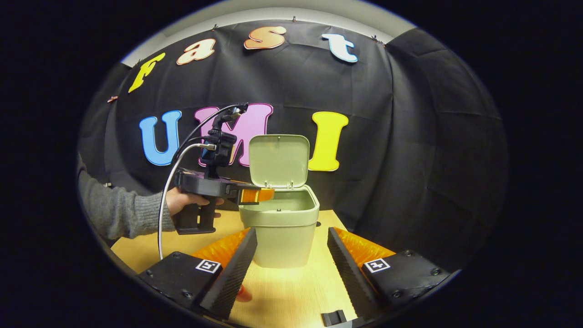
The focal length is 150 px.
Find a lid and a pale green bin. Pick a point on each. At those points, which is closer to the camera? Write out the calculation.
Lid: pixel (278, 151), depth ~ 45.2 cm
Pale green bin: pixel (282, 217), depth ~ 29.9 cm
Compare the depths: 29.9 < 45.2
Answer: pale green bin
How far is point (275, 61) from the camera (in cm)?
46.9
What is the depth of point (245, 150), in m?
0.586
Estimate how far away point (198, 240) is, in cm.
46.3
